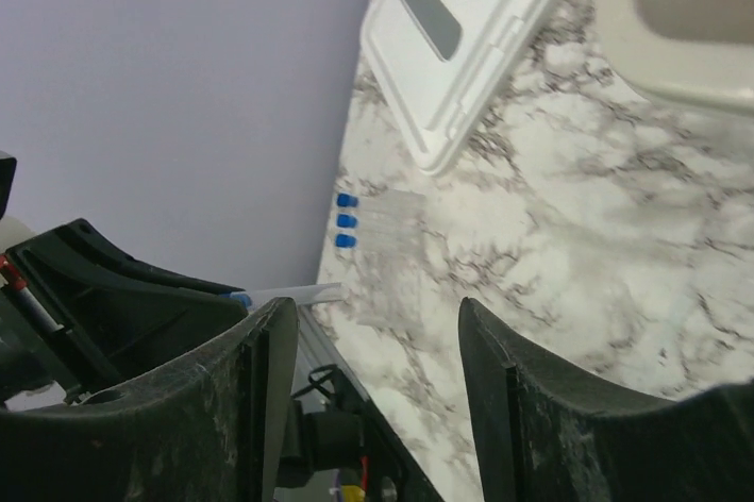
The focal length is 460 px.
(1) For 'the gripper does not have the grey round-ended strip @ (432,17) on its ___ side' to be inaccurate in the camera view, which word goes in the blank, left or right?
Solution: right
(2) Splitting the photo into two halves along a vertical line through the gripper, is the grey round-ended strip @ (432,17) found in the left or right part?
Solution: right
